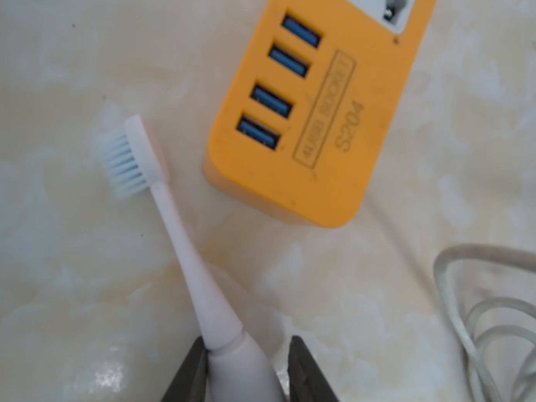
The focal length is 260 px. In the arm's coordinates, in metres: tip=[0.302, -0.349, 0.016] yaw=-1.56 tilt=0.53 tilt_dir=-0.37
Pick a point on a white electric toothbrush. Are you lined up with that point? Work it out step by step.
White electric toothbrush: pixel (187, 267)
Where the gripper would land: (250, 351)
Error right in the picture: about -0.022 m
Error up in the picture: about 0.031 m
Picture right, in the arm's axes = (cos(yaw), sin(yaw)) = (cos(-1.56), sin(-1.56)) = (0.011, -1.000)
Picture up, in the arm's axes = (-sin(yaw), cos(yaw)) = (1.000, 0.011)
Move = error right * picture right + error up * picture up = -0.022 * (0.011, -1.000) + 0.031 * (1.000, 0.011) = (0.031, 0.022) m
New position = tip + move = (0.302, -0.349) + (0.031, 0.022) = (0.333, -0.327) m
Distance to move = sqrt(0.031^2 + 0.022^2) = 0.038 m
Lined up (within 0.02 m)? 0.038 >= 0.02, so no
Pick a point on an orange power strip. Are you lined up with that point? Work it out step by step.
Orange power strip: pixel (344, 140)
Where the gripper would land: (250, 351)
Error right in the picture: about 0.024 m
Error up in the picture: about 0.068 m
Picture right, in the arm's axes = (cos(yaw), sin(yaw)) = (cos(-1.56), sin(-1.56)) = (0.011, -1.000)
Picture up, in the arm's axes = (-sin(yaw), cos(yaw)) = (1.000, 0.011)
Move = error right * picture right + error up * picture up = 0.024 * (0.011, -1.000) + 0.068 * (1.000, 0.011) = (0.068, -0.023) m
New position = tip + move = (0.302, -0.349) + (0.068, -0.023) = (0.370, -0.372) m
Distance to move = sqrt(0.068^2 + (-0.023)^2) = 0.072 m
Lined up (within 0.02 m)? 0.072 >= 0.02, so no
